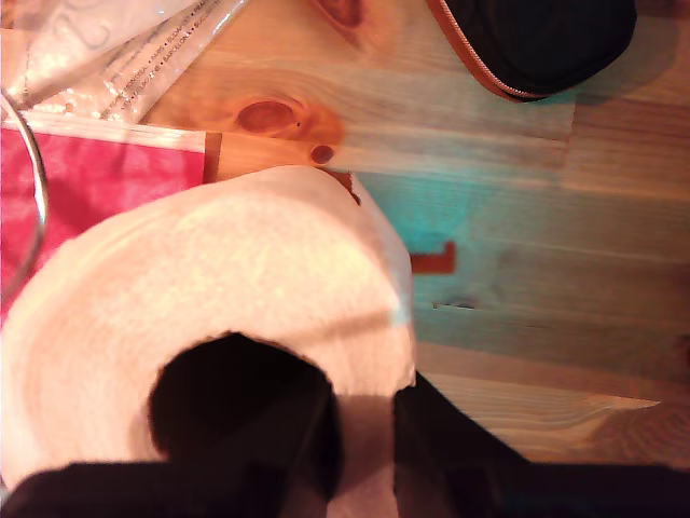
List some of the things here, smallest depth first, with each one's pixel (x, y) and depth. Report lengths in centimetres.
- black zippered case: [519, 50], 25.7 cm
- clear plastic bag: [72, 33], 29.8 cm
- clear plastic bag: [121, 84], 30.3 cm
- red packet: [96, 171], 31.0 cm
- metal ring: [41, 192], 31.3 cm

